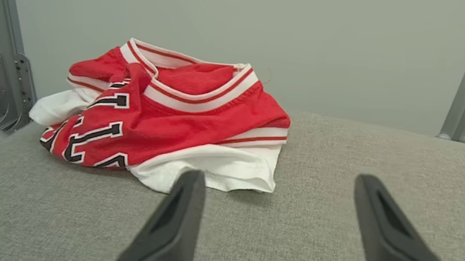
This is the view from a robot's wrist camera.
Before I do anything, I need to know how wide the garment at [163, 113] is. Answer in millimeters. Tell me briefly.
The garment at [163, 113] is roughly 215 millimeters across.
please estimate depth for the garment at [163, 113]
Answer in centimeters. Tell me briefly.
The garment at [163, 113] sits 31.3 centimeters from the camera.
